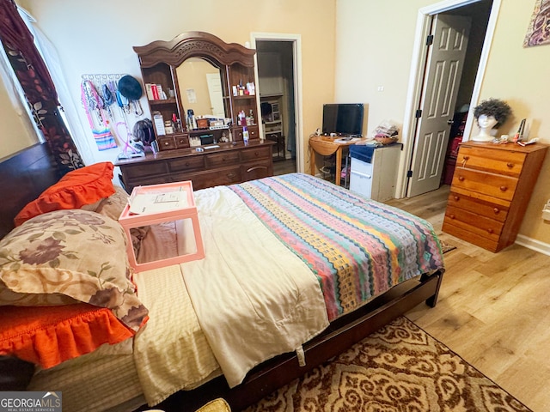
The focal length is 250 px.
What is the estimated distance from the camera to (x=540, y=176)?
82.7 inches

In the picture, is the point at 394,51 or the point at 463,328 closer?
the point at 463,328

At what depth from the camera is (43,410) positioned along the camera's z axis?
0.72m

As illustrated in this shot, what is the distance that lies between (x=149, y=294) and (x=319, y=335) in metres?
0.82

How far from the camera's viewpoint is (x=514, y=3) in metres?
2.00

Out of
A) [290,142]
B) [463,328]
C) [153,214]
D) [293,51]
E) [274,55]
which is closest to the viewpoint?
[153,214]

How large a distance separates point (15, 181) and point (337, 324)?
180 centimetres

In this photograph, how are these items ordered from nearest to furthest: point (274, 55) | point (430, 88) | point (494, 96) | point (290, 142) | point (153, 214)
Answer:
point (153, 214) < point (494, 96) < point (430, 88) < point (274, 55) < point (290, 142)

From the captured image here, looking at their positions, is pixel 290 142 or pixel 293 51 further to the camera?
pixel 290 142

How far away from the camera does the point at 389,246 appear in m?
1.28

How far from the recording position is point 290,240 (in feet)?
4.41

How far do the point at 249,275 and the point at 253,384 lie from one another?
0.47 m

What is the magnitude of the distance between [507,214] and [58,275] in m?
2.90

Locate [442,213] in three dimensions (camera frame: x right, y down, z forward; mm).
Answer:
(1992, 87, 2945)

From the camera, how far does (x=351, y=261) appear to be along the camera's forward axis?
1.18 meters

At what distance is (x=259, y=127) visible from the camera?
347 centimetres

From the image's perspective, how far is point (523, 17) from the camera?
1976 mm

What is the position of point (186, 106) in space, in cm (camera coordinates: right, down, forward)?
(-108, -122, 301)

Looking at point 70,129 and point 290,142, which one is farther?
point 290,142

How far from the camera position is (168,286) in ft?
3.52

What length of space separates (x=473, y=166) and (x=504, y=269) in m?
0.90

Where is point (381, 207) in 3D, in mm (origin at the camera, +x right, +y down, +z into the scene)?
(719, 9, 1661)

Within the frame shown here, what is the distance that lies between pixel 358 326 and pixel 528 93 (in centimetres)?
239
